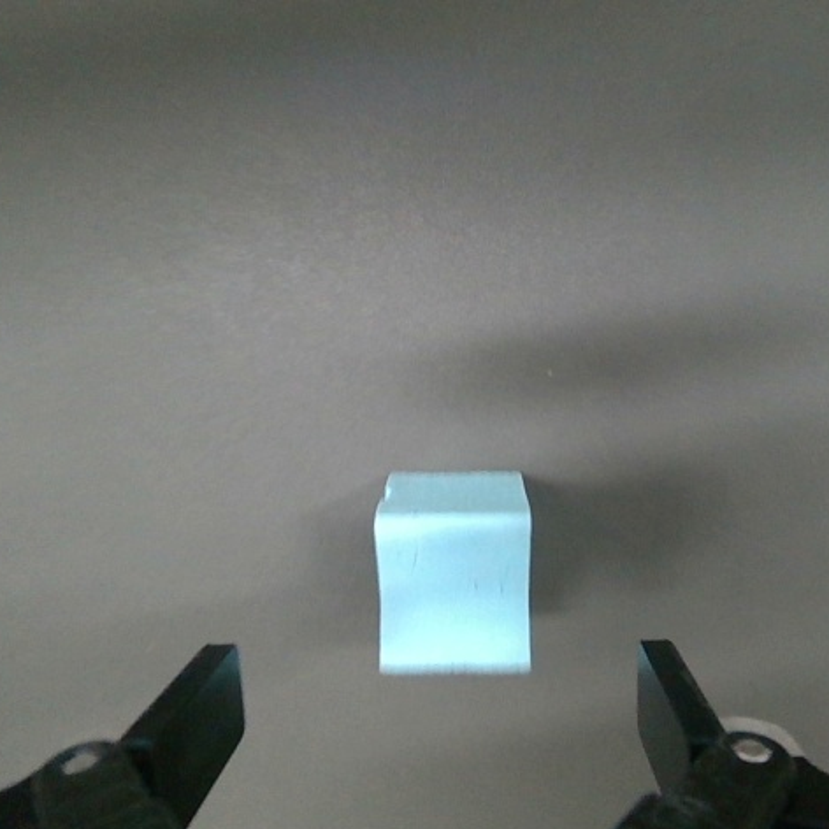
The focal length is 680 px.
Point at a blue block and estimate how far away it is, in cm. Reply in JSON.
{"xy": [450, 531], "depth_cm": 24.2}
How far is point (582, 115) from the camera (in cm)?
27.2
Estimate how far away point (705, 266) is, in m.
0.283
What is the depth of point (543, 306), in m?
0.285
